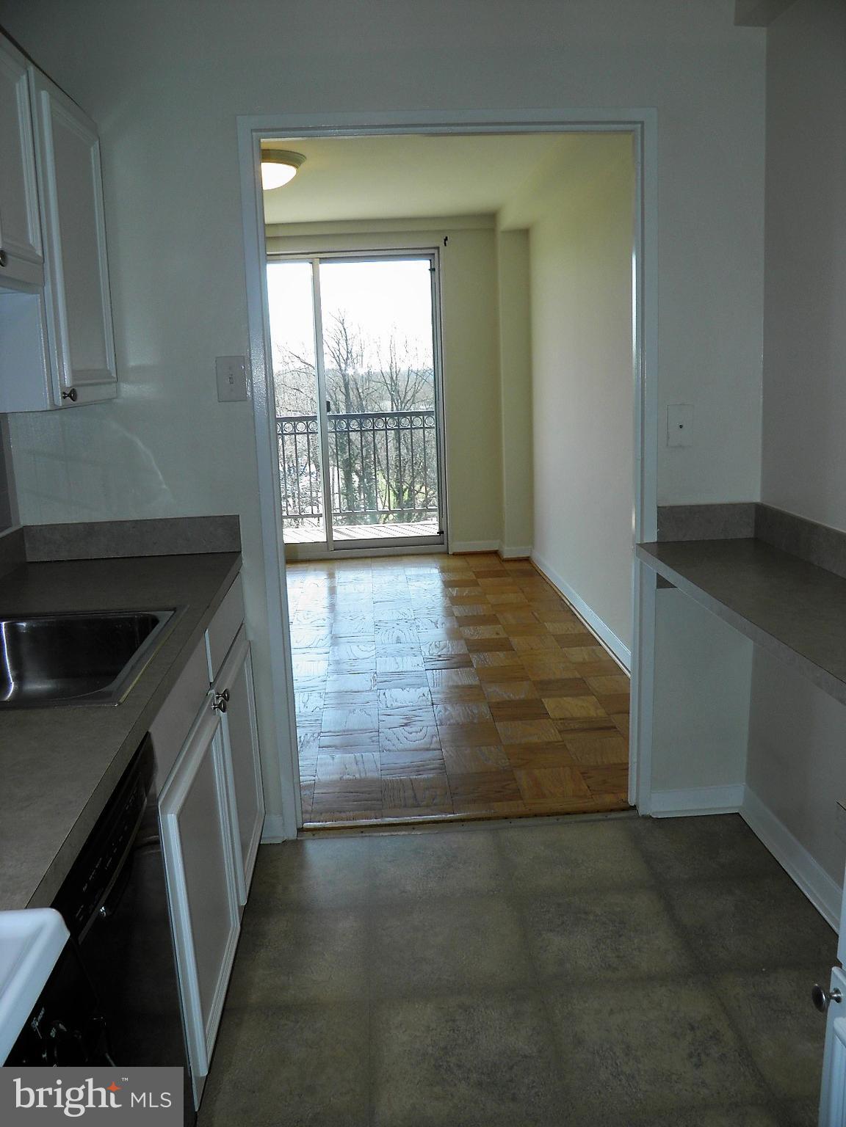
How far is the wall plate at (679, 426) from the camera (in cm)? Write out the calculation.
Endpoints: (680, 404), (679, 448)
True size: about 12.4 cm
Apparent size = sqrt((680 - 679)^2 + (448 - 404)^2) = 44 px
Focal length: about 910 px
Depth = focal length * true size / apparent size = 910 * 12.4 / 44 = 256.5 cm
